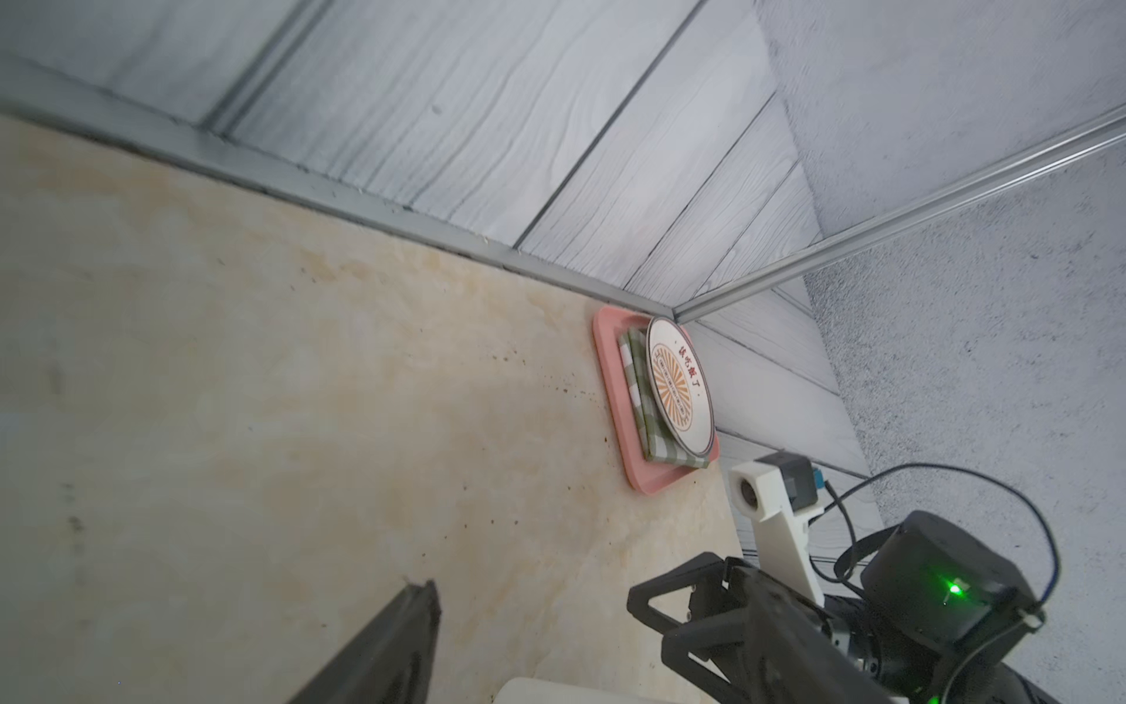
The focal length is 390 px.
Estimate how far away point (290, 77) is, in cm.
20.5
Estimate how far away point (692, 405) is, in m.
0.601
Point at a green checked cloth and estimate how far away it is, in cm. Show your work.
Position in the image: (662, 448)
Opposite edges: (618, 341), (680, 465)
Apparent size = √((680 - 618)² + (465 - 341)²) = 139 px
Physical size ≈ 17.0 cm
Distance = focal length · physical size / apparent size = 390 · 17.0 / 139 = 47.7 cm
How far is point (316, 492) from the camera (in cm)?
20.3
